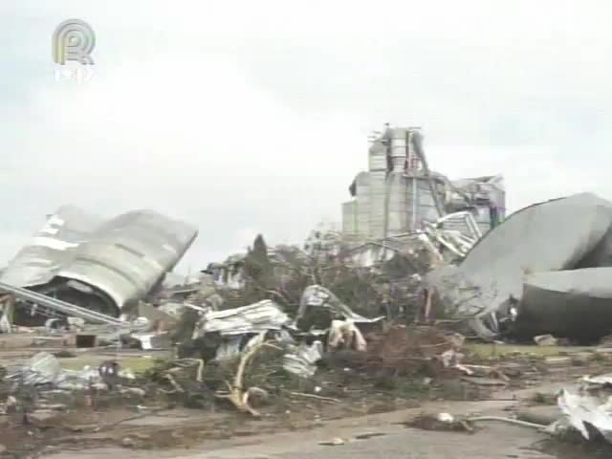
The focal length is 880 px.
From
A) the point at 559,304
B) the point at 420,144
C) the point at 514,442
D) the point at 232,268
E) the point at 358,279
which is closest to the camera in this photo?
the point at 514,442

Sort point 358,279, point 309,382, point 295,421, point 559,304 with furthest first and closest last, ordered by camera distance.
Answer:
1. point 559,304
2. point 358,279
3. point 309,382
4. point 295,421

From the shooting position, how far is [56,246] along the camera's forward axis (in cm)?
4362

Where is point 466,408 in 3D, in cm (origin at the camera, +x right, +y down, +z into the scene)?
(171, 191, 937)

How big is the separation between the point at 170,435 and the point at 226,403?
5.87 feet

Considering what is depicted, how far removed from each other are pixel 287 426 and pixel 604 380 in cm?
291

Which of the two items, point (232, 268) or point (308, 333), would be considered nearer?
point (308, 333)

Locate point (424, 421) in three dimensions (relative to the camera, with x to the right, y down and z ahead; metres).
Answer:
(1.09, 1.78, 8.13)

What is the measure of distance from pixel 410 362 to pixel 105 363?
386 centimetres

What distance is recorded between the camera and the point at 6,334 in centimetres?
2941

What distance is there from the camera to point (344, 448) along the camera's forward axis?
6.99m

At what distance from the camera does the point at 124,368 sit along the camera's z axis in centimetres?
1278

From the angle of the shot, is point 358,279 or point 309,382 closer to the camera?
point 309,382

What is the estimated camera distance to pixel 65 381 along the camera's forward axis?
10.4 m

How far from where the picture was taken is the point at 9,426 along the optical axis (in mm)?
8000

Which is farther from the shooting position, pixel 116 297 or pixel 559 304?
pixel 116 297

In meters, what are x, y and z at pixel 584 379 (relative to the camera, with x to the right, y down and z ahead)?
(2.39, 1.28, 7.53)

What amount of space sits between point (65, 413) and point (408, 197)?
38942mm

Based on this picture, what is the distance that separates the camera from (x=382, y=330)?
12172 millimetres

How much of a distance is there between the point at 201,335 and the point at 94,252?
29.5m

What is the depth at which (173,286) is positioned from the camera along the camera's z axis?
1785 inches

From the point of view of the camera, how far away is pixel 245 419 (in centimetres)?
879

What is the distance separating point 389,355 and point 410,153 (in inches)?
1500
